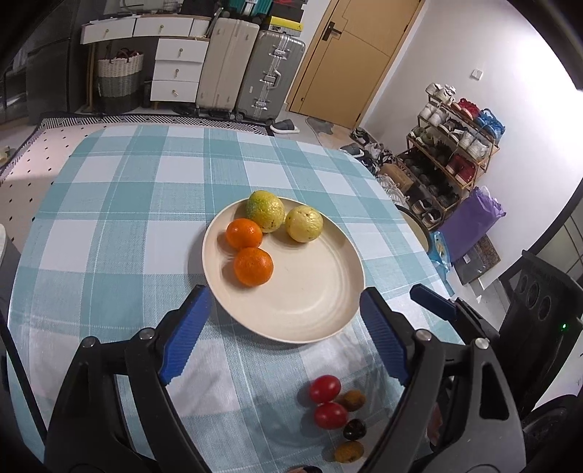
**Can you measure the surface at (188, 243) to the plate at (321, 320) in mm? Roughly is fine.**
About 196 mm

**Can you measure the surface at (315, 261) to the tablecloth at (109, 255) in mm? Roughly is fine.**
About 288 mm

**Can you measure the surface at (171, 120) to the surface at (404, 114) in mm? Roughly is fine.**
About 2398 mm

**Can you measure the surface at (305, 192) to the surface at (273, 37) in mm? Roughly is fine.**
About 1479 mm

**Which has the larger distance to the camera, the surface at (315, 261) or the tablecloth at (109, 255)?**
The surface at (315, 261)

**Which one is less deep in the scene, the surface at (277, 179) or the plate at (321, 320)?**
The plate at (321, 320)

